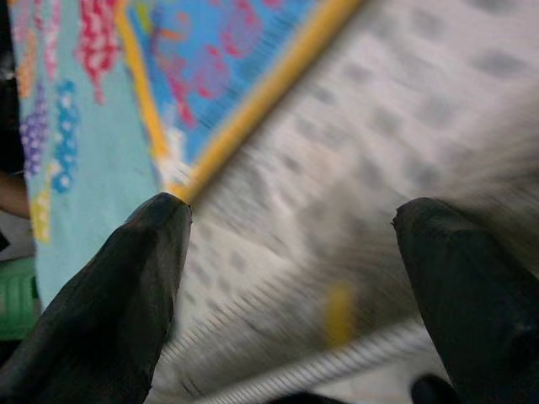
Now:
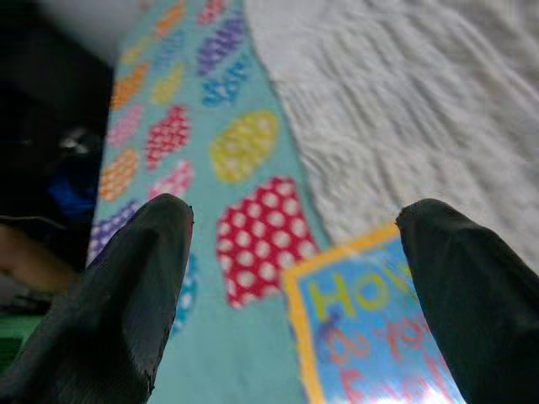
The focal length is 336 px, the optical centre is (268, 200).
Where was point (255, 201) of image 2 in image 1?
out of view
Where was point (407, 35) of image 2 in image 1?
out of view
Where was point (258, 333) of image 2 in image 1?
[112, 110]
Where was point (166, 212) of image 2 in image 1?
on the gripper
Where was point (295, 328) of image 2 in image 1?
[132, 70]
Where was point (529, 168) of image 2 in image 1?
out of view
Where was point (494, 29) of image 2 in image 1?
out of view
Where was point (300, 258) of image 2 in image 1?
out of view
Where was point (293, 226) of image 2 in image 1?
out of view
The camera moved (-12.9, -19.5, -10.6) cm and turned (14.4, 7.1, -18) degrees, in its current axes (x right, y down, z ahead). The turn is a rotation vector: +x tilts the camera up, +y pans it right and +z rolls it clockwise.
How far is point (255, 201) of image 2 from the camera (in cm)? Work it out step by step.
Same point in image 1: out of view, so can't triangulate
Depth ≈ 46.6 cm
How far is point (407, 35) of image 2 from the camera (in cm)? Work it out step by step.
Same point in image 1: out of view, so can't triangulate
Depth ≈ 42.5 cm
